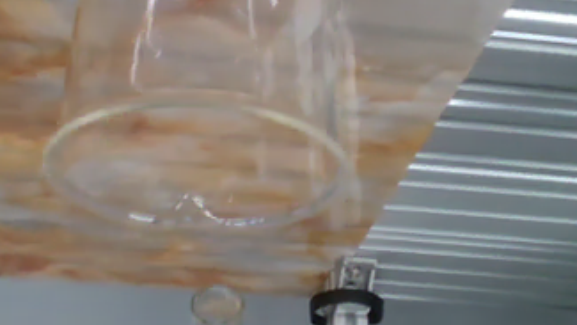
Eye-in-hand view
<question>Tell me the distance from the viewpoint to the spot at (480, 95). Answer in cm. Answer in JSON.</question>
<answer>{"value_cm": 43.7}</answer>
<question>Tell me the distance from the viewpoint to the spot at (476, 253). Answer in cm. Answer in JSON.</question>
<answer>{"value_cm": 65.2}</answer>
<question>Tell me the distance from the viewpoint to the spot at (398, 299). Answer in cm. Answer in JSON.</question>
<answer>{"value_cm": 77.2}</answer>
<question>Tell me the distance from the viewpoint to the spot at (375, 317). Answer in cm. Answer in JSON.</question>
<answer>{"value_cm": 68.6}</answer>
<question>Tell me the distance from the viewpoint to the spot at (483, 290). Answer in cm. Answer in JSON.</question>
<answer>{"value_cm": 73.8}</answer>
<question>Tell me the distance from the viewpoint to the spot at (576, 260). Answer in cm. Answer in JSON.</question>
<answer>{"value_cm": 66.5}</answer>
